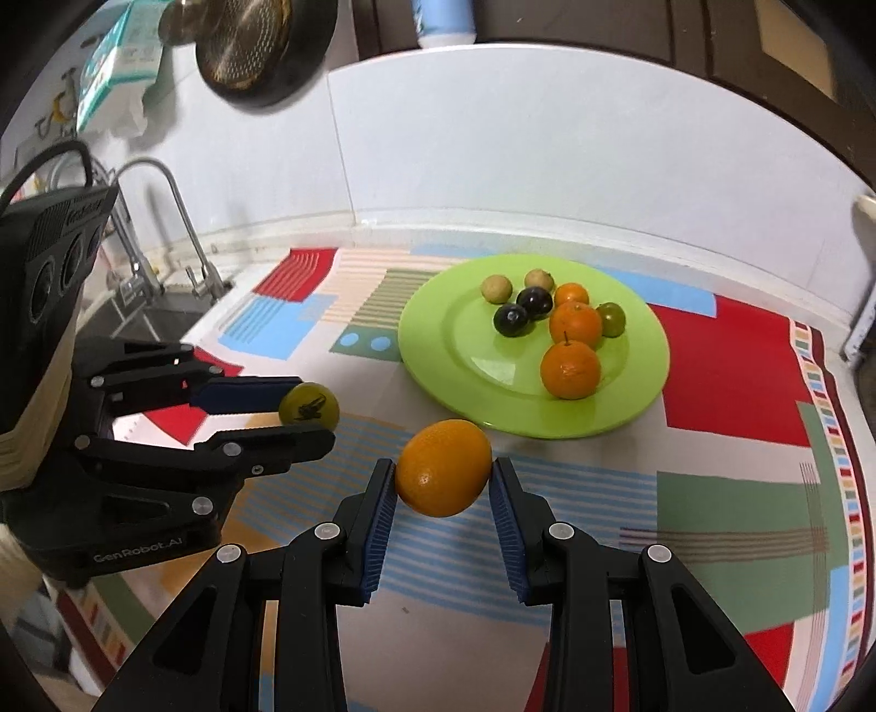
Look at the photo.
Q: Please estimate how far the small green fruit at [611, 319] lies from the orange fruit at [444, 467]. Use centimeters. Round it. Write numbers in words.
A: twenty-one centimetres
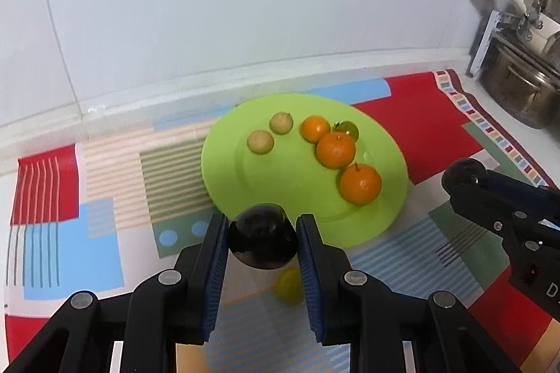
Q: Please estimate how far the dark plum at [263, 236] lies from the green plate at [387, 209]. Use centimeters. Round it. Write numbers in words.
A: twenty centimetres
